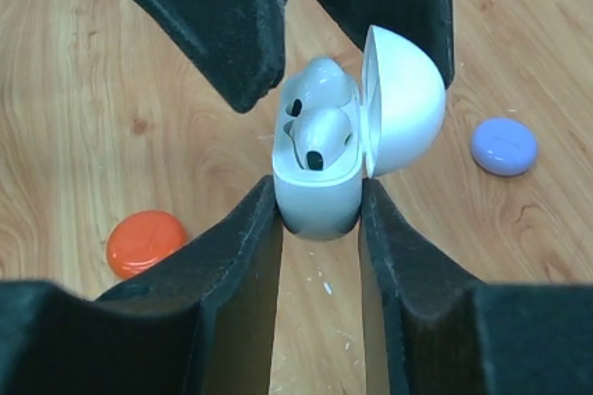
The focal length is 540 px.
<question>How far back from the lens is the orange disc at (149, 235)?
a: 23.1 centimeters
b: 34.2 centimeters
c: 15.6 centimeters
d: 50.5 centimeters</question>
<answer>b</answer>
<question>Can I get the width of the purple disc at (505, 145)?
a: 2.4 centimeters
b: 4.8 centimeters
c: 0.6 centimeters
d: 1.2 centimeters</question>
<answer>b</answer>
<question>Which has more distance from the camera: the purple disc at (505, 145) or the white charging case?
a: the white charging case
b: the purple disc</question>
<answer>b</answer>
